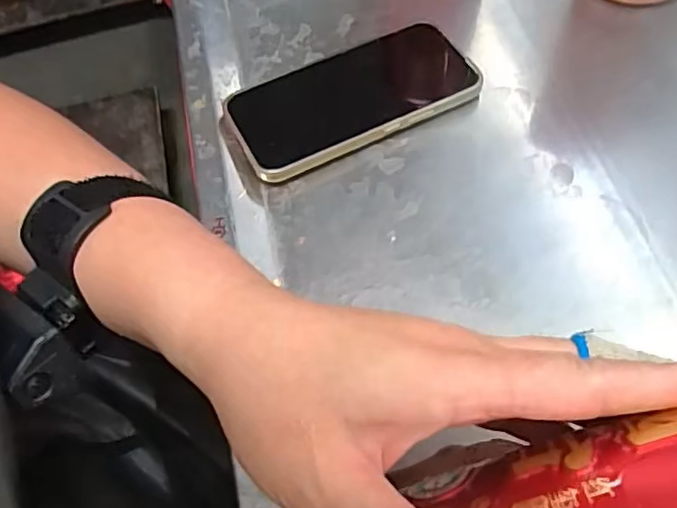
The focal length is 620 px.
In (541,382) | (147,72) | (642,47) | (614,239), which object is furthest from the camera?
(147,72)

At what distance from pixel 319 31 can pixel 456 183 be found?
160mm

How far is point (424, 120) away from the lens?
393 mm

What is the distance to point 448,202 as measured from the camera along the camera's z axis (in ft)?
1.190

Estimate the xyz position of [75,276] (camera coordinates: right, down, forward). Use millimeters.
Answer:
(-106, 9, 251)

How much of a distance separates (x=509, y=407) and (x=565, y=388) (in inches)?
0.68

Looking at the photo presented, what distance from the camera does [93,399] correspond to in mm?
355

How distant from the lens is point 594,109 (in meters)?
0.395

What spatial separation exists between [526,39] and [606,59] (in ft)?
0.181

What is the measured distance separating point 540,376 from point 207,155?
10.57 inches

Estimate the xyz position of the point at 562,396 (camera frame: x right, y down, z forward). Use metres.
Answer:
(0.064, 0.041, 0.178)

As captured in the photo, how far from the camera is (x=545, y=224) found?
352 mm

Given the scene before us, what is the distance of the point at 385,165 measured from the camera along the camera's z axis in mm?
382

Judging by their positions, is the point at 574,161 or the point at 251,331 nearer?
the point at 251,331

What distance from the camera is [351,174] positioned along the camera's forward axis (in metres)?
0.384

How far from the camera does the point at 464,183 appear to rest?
0.369 metres

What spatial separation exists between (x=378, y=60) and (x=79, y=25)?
118.9 centimetres

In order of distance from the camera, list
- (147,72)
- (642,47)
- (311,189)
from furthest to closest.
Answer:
(147,72)
(642,47)
(311,189)

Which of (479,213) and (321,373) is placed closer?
(321,373)

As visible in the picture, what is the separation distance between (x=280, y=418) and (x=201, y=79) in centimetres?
30.0

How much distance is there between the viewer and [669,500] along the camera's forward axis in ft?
0.568

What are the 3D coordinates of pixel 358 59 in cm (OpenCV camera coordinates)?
(1.3, -13.0, 41.7)
